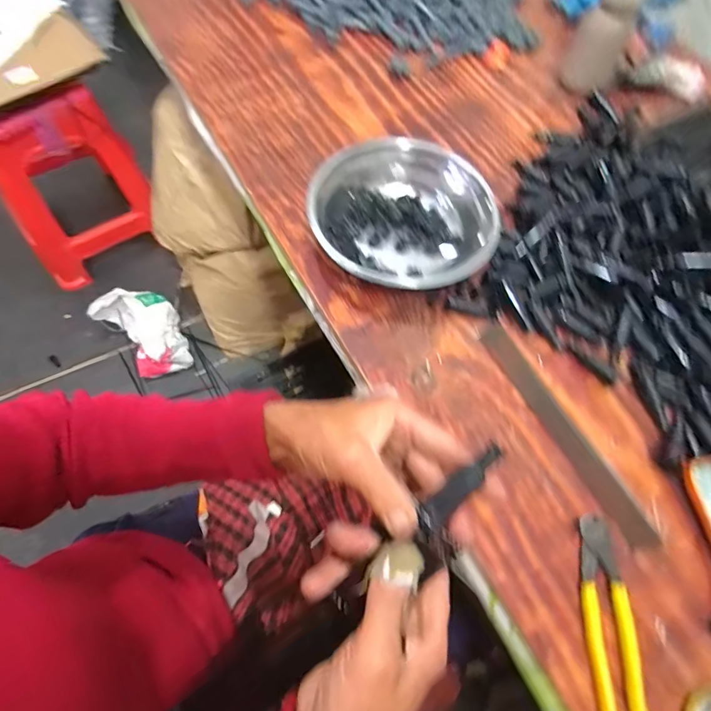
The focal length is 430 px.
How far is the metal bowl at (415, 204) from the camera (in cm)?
52.8
